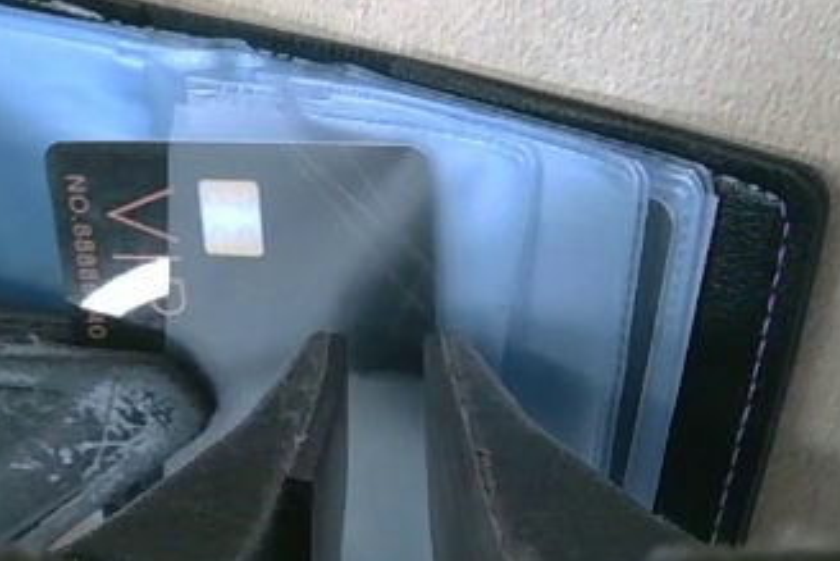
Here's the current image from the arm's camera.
Operator: Estimate the camera's range to the black credit card located at (247, 247). Don't use digits.
Robot: Sixteen centimetres.
Operator: Quick one: is the black credit card located at (247, 247) under 4.4 centimetres wide?
Robot: Yes.
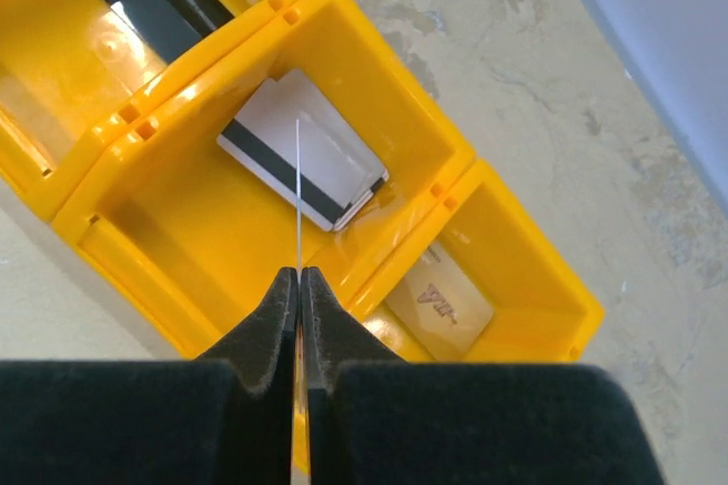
Operator: Estimate the camera's range to the white VIP card located at (342, 169). Don't use digits.
Robot: Thirty centimetres.
